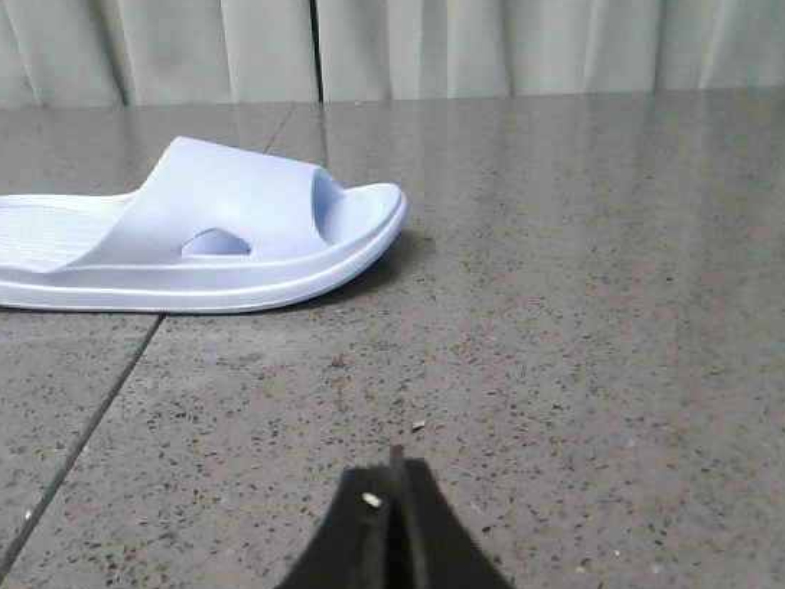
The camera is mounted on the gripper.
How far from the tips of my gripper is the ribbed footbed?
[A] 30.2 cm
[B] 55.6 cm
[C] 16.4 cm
A
